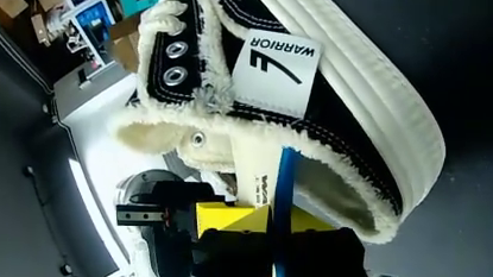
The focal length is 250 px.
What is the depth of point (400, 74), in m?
0.107
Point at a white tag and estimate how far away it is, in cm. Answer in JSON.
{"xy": [277, 64], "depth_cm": 10.5}
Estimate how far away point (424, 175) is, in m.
0.095
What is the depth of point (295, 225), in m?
0.091
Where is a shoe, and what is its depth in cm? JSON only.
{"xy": [367, 138], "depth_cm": 9.9}
